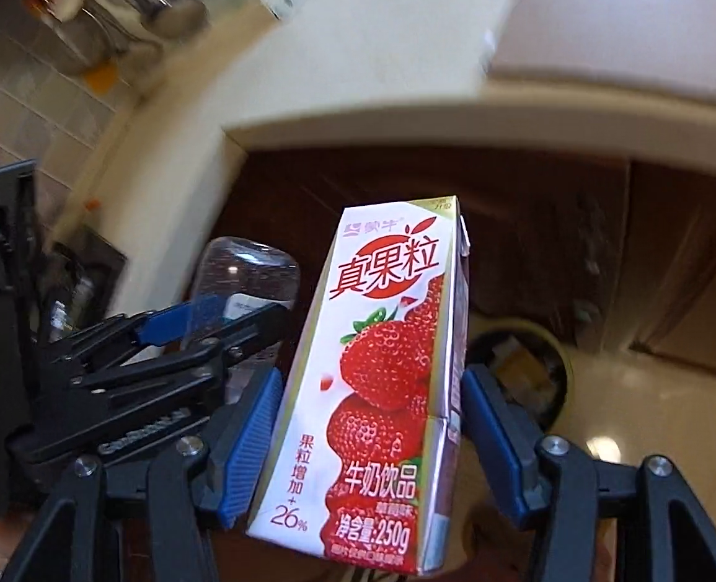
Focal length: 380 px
Tell me how far into the scene point (415, 385) sits, measured from the camera.
a: 17.1 centimeters
b: 6.5 centimeters
c: 27.6 centimeters
d: 10.6 centimeters
=> d: 10.6 centimeters
Tell me how far into the scene point (347, 232) sits, measured from the camera.
a: 22.7 centimeters
b: 15.1 centimeters
c: 34.2 centimeters
d: 51.4 centimeters
=> b: 15.1 centimeters
Tell me how far into the scene the dark round trash bin at pixel (525, 365) sits, measured from the camera.
a: 49.3 centimeters
b: 70.6 centimeters
=> b: 70.6 centimeters
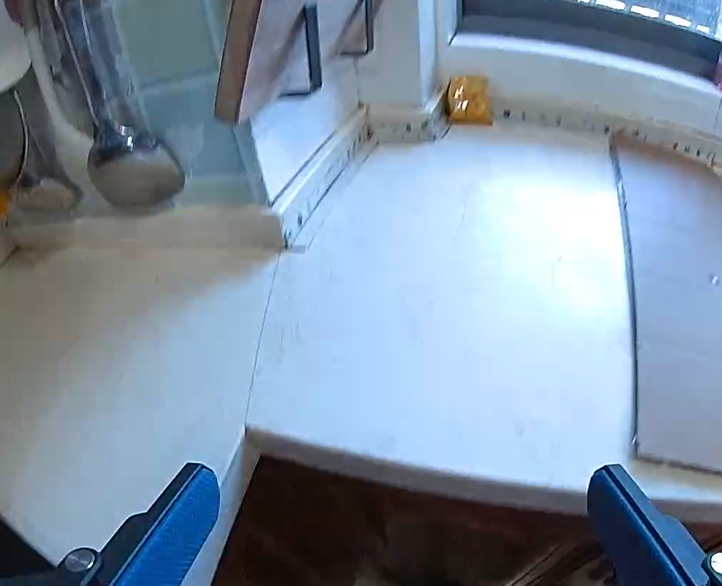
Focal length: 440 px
Tell me how far into the scene the tiled wall at pixel (168, 38) sits, measured from the camera.
a: 20.4 centimeters
b: 29.2 centimeters
=> b: 29.2 centimeters
Tell me how far into the scene the flat cardboard sheet at pixel (708, 325) sits, measured from the camera.
a: 28.1 centimeters
b: 42.9 centimeters
=> a: 28.1 centimeters
Tell me how far into the scene the white counter at pixel (436, 303) sits, measured from the camera.
a: 66.7 centimeters
b: 33.9 centimeters
c: 24.2 centimeters
d: 47.6 centimeters
=> b: 33.9 centimeters
